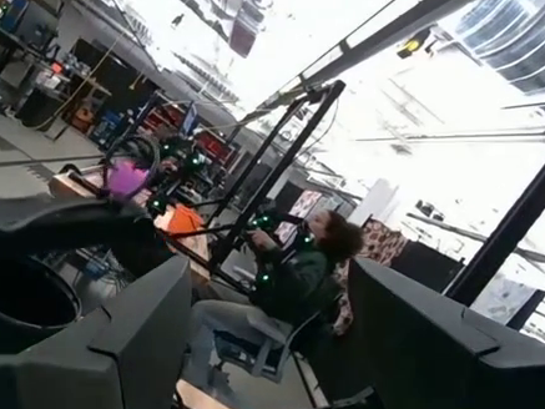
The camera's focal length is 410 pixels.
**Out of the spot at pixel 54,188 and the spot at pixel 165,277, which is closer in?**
The spot at pixel 165,277 is the nearer one.

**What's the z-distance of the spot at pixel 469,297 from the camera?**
It's 72.0 centimetres away.

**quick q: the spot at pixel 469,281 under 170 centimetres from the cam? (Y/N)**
Y

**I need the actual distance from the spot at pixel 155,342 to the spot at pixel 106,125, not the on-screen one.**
Roughly 564.3 centimetres.

